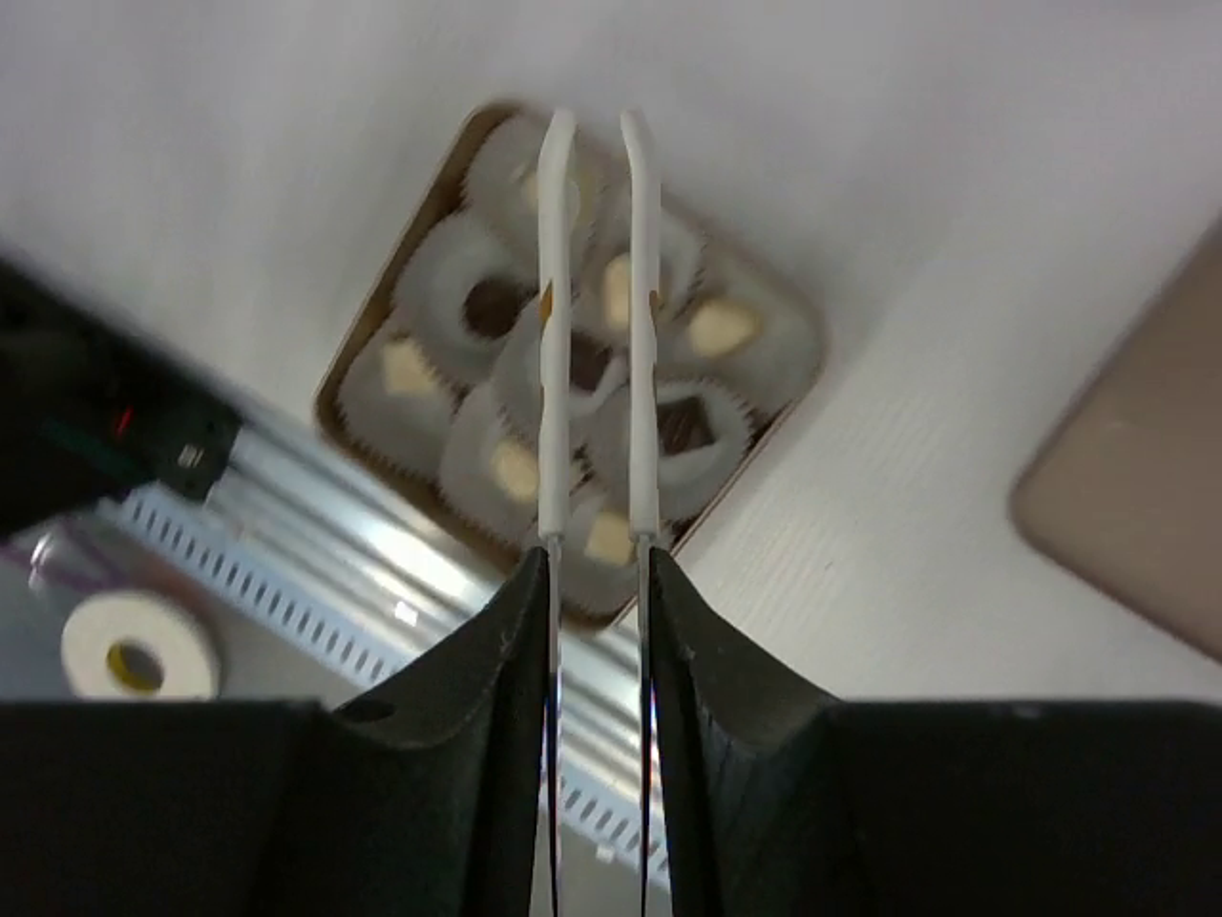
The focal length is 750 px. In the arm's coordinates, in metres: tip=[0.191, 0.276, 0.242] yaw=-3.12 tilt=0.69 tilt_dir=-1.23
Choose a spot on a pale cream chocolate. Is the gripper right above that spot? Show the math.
Pale cream chocolate: pixel (722, 325)
Where the gripper would land: (715, 411)
Error right in the image ≈ 0.002 m
Error up in the image ≈ 0.040 m
Image right, in the arm's axes = (cos(yaw), sin(yaw)) = (cos(-3.12), sin(-3.12)) = (-1.000, -0.022)
Image up, in the arm's axes = (-sin(yaw), cos(yaw)) = (0.022, -1.000)
Move = error right · image right + error up · image up = 0.002 · (-1.000, -0.022) + 0.040 · (0.022, -1.000) = (-0.001, -0.040) m
New position = tip + move = (0.191, 0.276) + (-0.001, -0.040) = (0.190, 0.236) m
Length of the move = √((-0.001)² + (-0.040)²) = 0.040 m
Lined up (within 0.02 m)? 0.040 ≥ 0.02, so no
